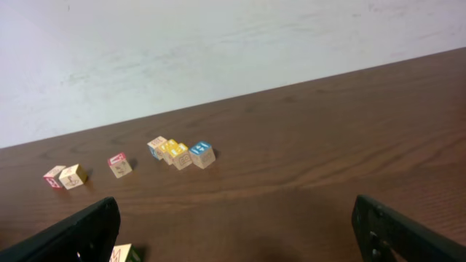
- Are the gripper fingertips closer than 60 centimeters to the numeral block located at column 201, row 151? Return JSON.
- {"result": true}
